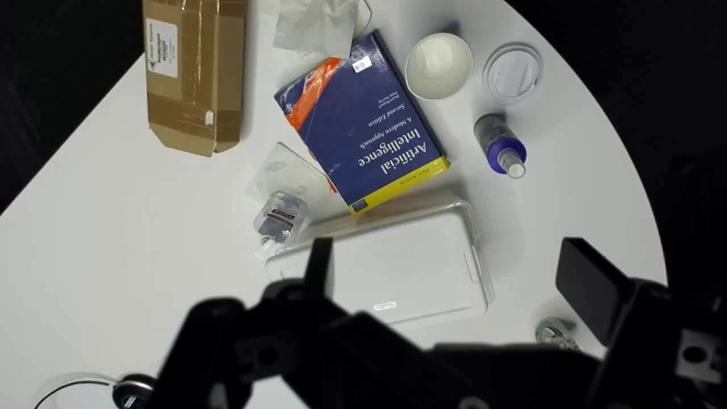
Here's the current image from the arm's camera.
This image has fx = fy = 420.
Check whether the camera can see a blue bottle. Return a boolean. true
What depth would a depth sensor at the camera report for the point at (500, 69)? 61.8 centimetres
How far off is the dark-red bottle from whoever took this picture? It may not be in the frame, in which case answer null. null
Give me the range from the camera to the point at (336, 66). 61.8 centimetres
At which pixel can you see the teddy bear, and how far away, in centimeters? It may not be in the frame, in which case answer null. null
